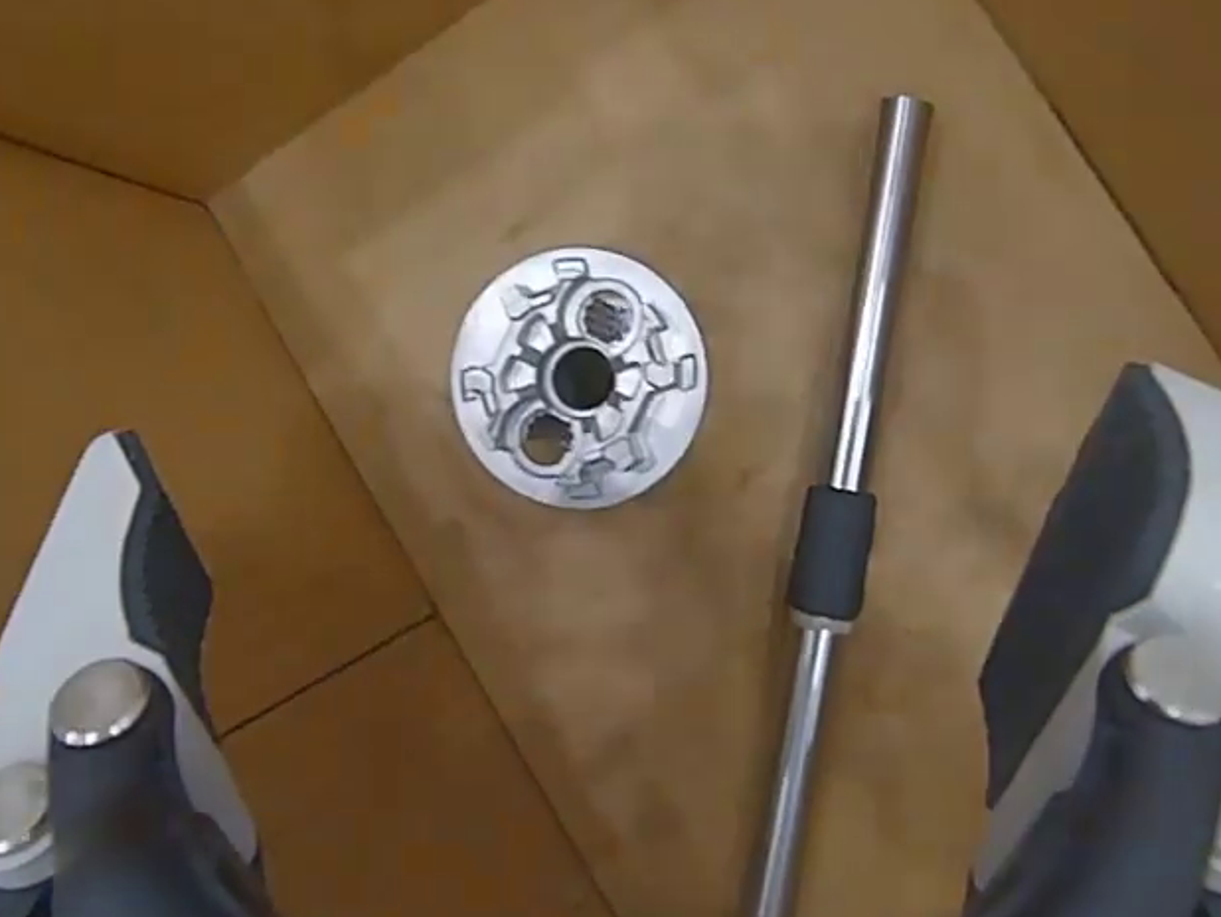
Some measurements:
Q: How wide is the round metal disc located at (x=575, y=370), for grasping purposes? Roughly is fine.
A: Approximately 7 centimetres.
Q: If you measured straight from the round metal disc located at (x=575, y=370) to the shiny metal rod located at (x=899, y=117) with a ruler, what would you get? Roughly is fine.
A: Approximately 11 centimetres.
